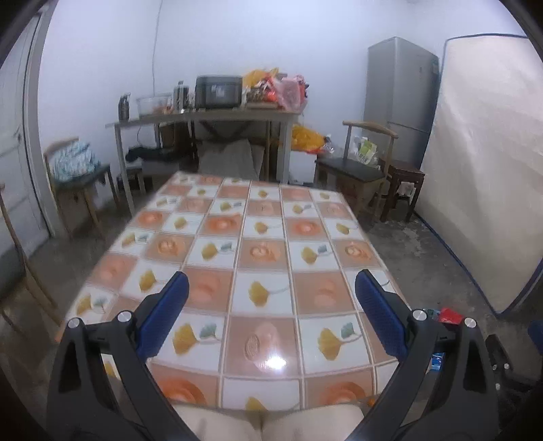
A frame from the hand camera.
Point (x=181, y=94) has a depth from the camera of 1.00 metres.
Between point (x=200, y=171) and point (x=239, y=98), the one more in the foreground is point (x=239, y=98).
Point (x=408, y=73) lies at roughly 1.28 metres from the camera.
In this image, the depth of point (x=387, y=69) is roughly 1.40 metres.
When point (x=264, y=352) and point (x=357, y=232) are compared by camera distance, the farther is point (x=357, y=232).
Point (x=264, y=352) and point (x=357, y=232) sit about 0.37 metres from each other.
